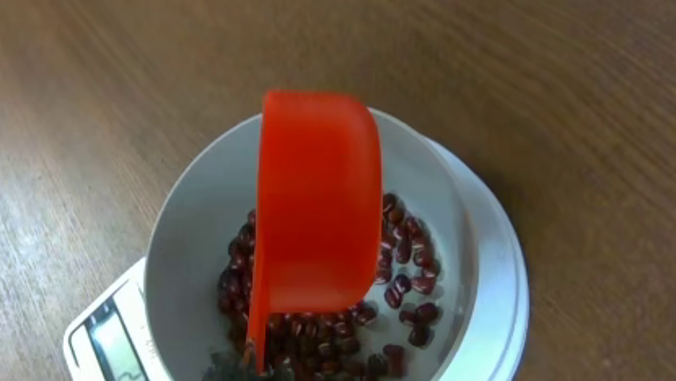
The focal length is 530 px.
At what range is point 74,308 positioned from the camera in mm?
301

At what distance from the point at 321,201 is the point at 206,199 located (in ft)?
0.37

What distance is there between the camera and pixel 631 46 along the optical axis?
10.73 inches

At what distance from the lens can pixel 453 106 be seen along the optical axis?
0.934 ft

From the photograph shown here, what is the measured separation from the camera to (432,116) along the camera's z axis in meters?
0.28

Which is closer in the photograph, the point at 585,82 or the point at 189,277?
the point at 189,277

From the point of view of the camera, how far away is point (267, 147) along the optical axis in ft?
0.38

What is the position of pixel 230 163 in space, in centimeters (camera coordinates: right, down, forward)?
(-4.5, -1.1, 21.4)

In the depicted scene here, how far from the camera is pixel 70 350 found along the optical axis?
0.898ft

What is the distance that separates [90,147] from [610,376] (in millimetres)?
318

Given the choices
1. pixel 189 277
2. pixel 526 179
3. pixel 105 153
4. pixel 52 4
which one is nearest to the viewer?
pixel 189 277

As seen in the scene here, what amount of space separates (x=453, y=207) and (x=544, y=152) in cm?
9.9

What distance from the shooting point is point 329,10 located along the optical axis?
0.33 metres

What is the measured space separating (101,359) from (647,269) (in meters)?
0.26

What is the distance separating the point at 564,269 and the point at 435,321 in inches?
2.96

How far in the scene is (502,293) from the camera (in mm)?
207

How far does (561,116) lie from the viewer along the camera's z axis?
0.881 ft

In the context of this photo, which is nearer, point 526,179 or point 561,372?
point 561,372

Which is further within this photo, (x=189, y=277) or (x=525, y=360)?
(x=525, y=360)

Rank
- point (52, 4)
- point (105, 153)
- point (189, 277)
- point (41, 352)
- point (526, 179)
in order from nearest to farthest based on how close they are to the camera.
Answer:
1. point (189, 277)
2. point (526, 179)
3. point (41, 352)
4. point (105, 153)
5. point (52, 4)

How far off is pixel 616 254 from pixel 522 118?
0.08 m

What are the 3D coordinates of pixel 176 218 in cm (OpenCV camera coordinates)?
(-6.5, 1.1, 20.6)

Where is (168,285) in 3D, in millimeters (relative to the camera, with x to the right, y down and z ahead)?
(-66, 37, 200)
